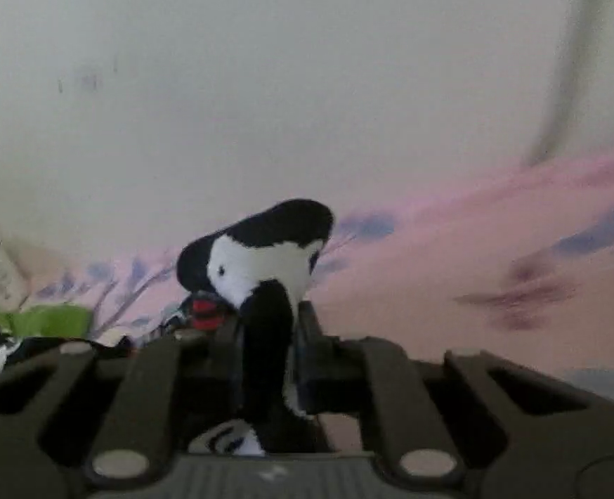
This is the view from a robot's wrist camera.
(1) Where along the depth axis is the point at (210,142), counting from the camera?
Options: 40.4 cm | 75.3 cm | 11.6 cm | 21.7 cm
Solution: 40.4 cm
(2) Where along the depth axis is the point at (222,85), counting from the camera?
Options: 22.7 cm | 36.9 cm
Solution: 36.9 cm
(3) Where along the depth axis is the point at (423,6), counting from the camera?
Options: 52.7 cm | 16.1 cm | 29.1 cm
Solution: 29.1 cm
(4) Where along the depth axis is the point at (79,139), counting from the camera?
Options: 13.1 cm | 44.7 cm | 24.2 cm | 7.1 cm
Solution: 44.7 cm
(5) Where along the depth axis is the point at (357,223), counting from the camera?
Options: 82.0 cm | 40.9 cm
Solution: 40.9 cm
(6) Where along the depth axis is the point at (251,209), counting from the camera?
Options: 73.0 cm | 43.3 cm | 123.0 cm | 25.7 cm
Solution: 43.3 cm
